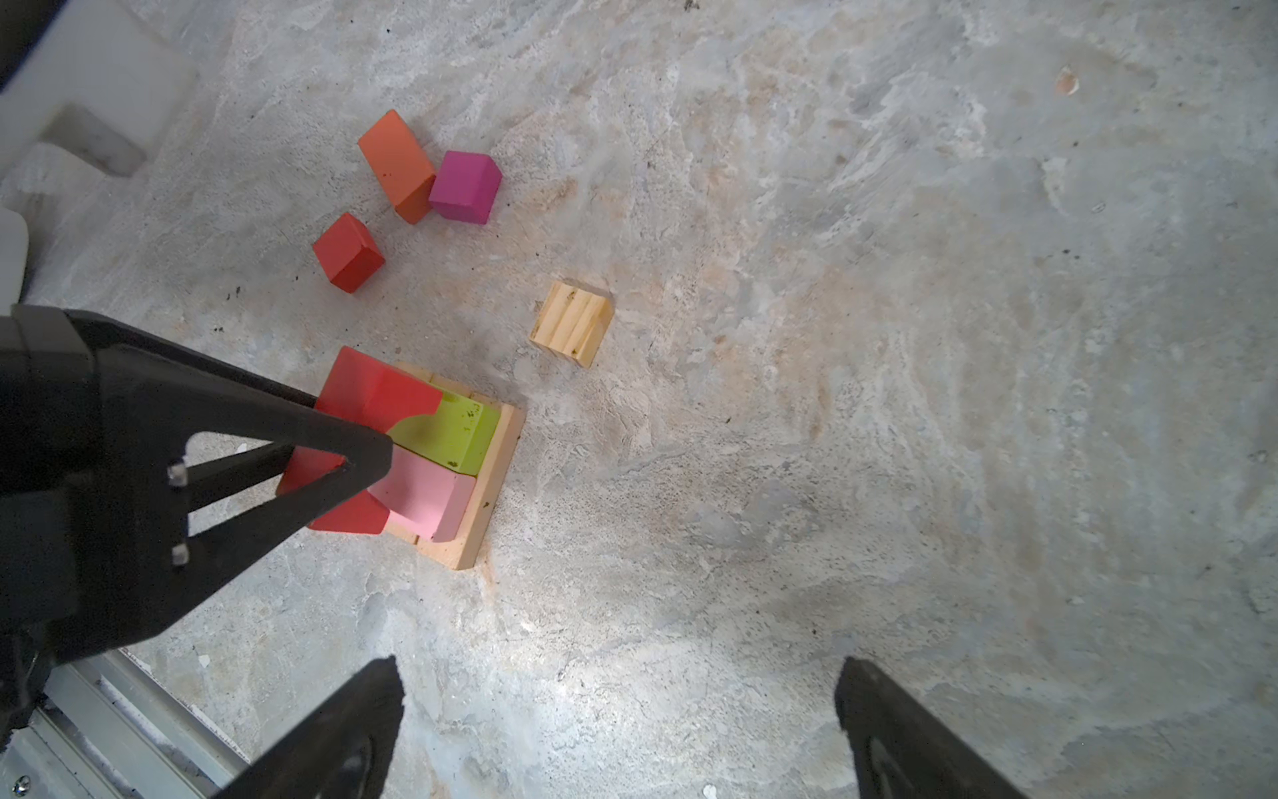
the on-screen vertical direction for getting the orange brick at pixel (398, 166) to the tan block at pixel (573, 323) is down
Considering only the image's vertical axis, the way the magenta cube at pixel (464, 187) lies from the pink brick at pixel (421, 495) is up.
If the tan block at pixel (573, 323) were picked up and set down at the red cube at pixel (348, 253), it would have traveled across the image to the left.
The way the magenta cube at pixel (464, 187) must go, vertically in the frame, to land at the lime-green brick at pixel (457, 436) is down.
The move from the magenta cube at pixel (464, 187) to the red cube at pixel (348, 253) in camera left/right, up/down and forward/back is 2.8 in left, 1.1 in down and 0.6 in forward.
